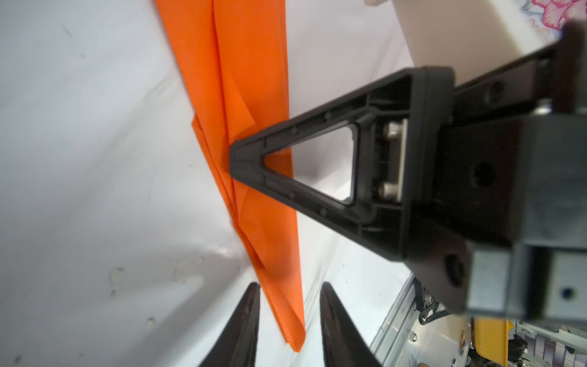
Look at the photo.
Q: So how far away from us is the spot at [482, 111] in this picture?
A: 6.2 centimetres
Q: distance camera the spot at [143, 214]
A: 7.9 centimetres
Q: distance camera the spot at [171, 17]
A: 7.9 centimetres
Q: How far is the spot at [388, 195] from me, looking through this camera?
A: 7.6 centimetres
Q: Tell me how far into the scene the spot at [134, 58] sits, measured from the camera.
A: 7.4 centimetres
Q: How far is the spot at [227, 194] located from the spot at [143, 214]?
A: 3.4 centimetres
